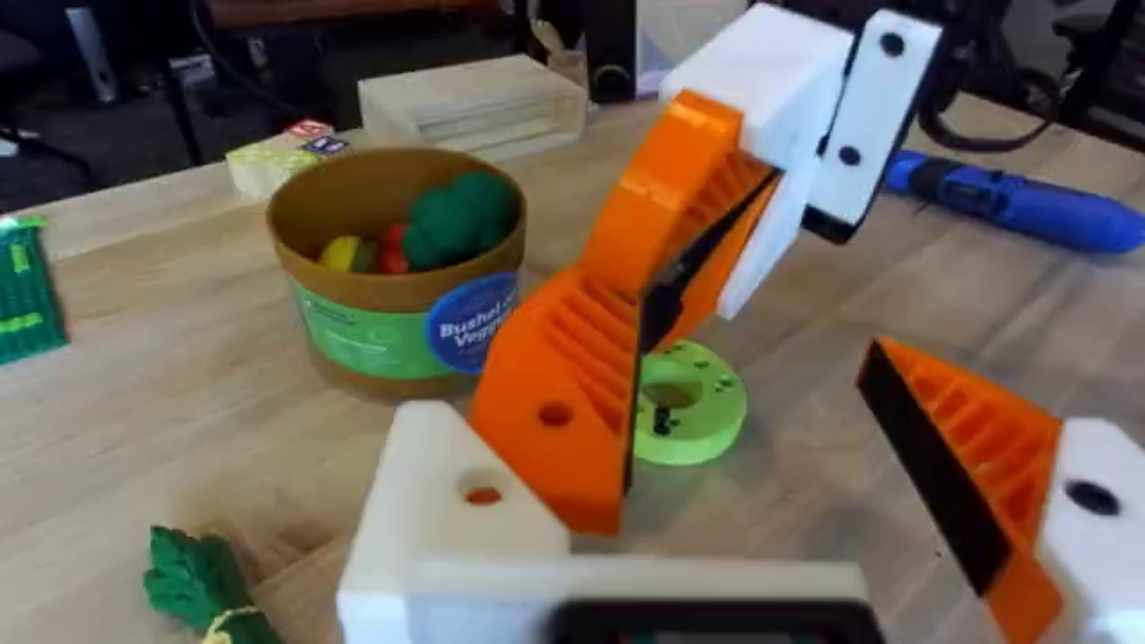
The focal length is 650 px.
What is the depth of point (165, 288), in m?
0.457
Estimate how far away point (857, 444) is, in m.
0.382
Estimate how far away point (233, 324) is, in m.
0.432
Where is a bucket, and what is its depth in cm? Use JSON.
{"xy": [399, 328], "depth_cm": 33.6}
